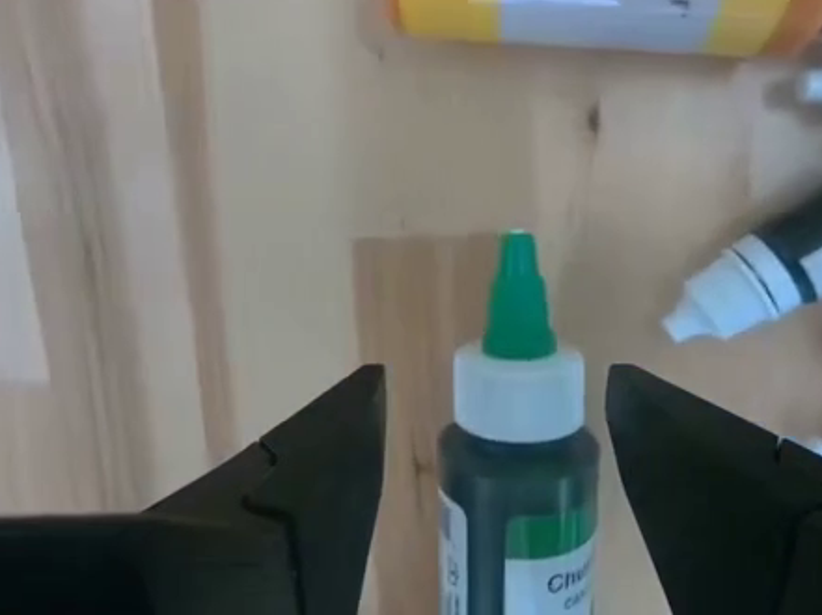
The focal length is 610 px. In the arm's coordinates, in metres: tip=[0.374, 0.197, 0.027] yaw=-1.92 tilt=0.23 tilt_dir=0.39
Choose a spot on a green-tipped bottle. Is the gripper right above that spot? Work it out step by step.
Green-tipped bottle: pixel (517, 438)
Going straight down, the gripper lands at: (499, 375)
Offset right in the image ≈ 0.003 m
Offset up in the image ≈ -0.012 m
Image right, in the arm's axes = (cos(yaw), sin(yaw)) = (cos(-1.92), sin(-1.92)) = (-0.342, -0.940)
Image up, in the arm's axes = (-sin(yaw), cos(yaw)) = (0.940, -0.342)
Move = offset right * image right + offset up * image up = 0.003 * (-0.342, -0.940) + (-0.012) * (0.940, -0.342) = (-0.012, 0.001) m
Target = tip + move = (0.374, 0.197) + (-0.012, 0.001) = (0.362, 0.198) m
Length of the move = sqrt((-0.012)^2 + 0.001^2) = 0.012 m
Lined up (within 0.02 m)? 0.012 < 0.02, so yes
